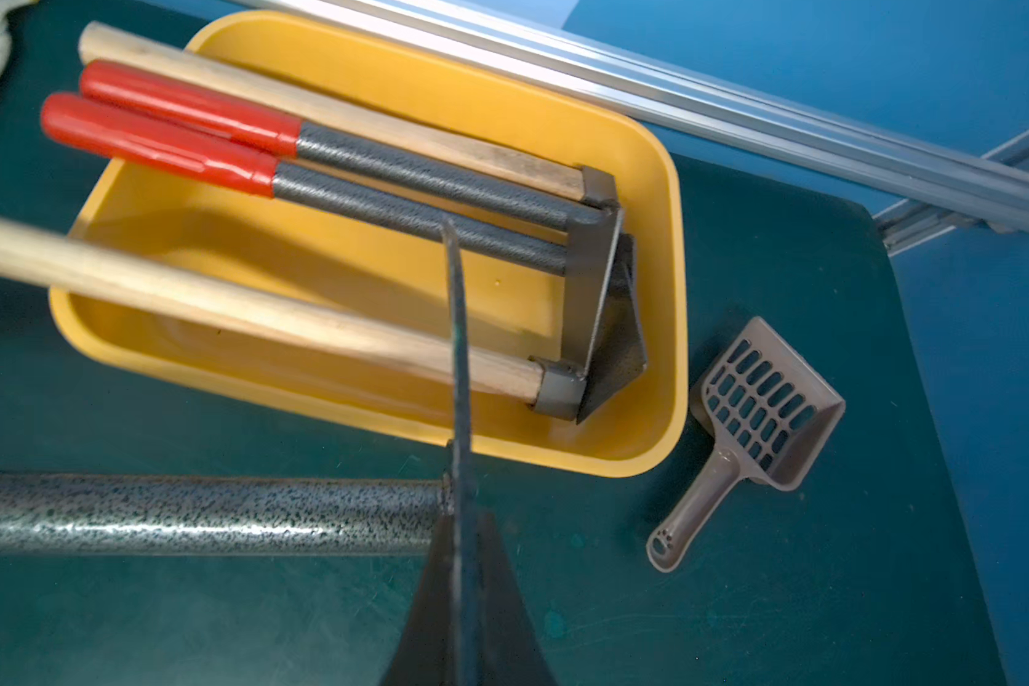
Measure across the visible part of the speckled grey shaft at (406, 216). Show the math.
True span ≈ 20.1 cm
Endpoints: (273, 177), (565, 264)
Apparent span = √((565 − 273)² + (264 − 177)²) = 305 px
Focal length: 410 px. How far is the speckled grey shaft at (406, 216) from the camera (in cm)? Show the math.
Depth = focal length × true span / apparent span = 410 × 20.1 / 305 = 27.0 cm
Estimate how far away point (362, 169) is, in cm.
26.9
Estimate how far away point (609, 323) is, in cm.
27.1
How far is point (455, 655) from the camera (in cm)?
6.4
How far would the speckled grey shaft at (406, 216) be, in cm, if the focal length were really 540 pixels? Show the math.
Depth = focal length × true span / apparent span = 540 × 20.1 / 305 = 35.6 cm
